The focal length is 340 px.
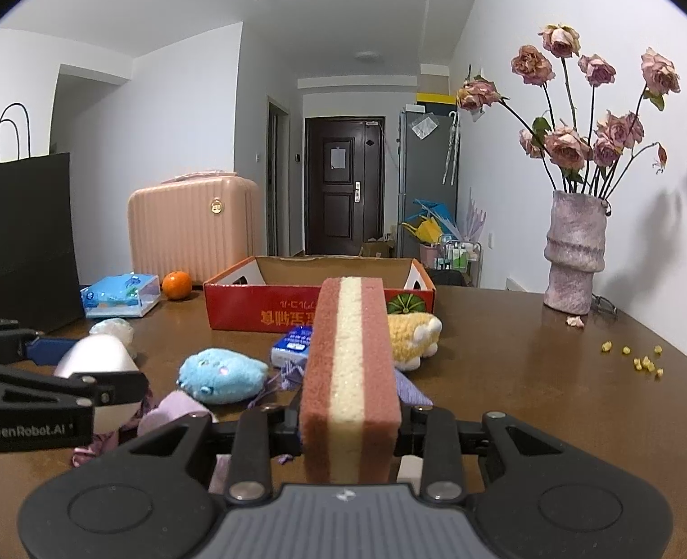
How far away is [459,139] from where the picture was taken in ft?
9.347

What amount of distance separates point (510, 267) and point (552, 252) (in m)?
1.035

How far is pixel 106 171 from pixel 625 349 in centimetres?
423.6

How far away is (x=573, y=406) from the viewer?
0.279m

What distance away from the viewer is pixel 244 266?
0.615m

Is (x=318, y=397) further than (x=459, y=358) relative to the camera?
No

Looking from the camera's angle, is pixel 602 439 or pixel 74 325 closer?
pixel 602 439

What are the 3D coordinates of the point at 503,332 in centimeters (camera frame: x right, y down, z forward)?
(25.2, 7.9, 47.8)

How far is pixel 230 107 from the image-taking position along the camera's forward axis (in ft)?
8.635

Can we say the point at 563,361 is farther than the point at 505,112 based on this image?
No

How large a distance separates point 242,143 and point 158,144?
35.00 inches

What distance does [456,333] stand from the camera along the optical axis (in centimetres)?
47.7

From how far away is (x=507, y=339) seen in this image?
0.454 metres

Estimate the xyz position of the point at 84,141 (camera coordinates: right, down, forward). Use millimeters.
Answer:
(-3099, -1763, 2887)

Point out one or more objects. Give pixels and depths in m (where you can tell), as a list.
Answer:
- blue plush (223, 376): 0.286 m
- brown-and-cream sponge (351, 371): 0.103 m
- black paper bag (29, 240)

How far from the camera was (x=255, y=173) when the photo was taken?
3286 mm

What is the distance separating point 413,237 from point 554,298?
259.2 centimetres

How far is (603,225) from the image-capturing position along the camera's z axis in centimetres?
50.4
